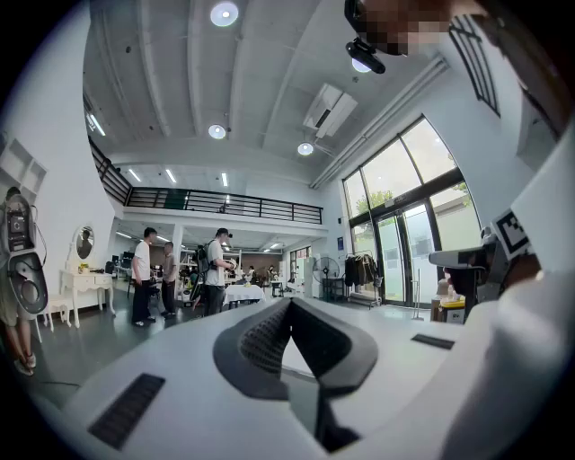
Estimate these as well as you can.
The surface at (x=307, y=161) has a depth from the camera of 586.8 cm.
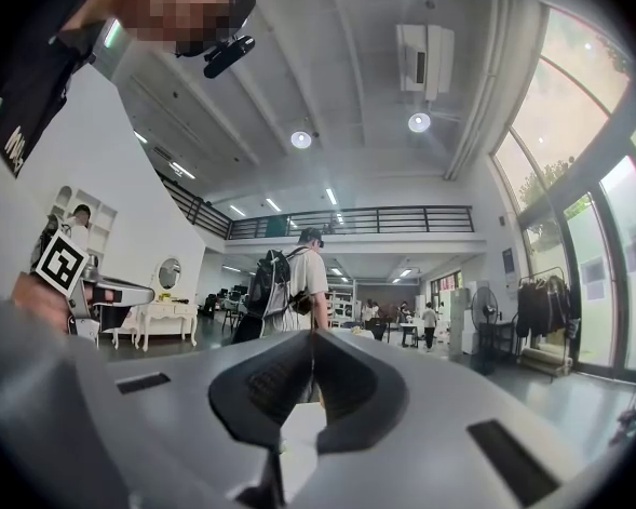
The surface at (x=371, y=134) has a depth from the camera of 424.3 cm.
